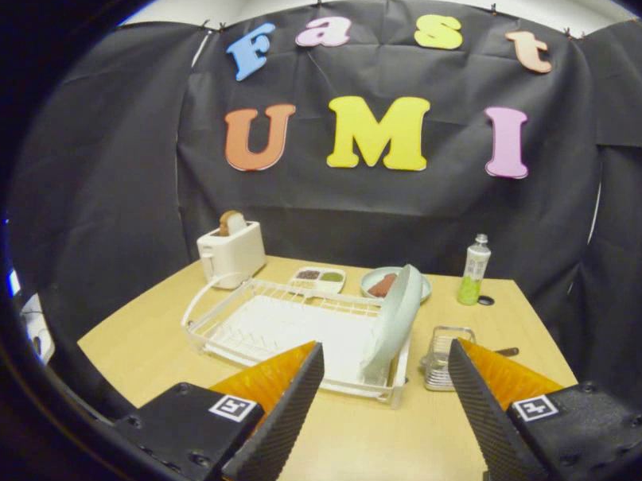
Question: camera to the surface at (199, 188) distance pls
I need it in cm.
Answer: 105.6 centimeters

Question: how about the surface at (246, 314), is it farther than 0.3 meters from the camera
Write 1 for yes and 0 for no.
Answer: 1

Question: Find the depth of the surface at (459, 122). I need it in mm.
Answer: 704 millimeters

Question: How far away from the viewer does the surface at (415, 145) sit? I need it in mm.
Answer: 779 millimeters

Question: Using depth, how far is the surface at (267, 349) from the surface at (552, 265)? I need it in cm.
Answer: 103.6 centimeters

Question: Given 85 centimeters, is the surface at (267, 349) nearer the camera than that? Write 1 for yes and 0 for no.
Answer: 1

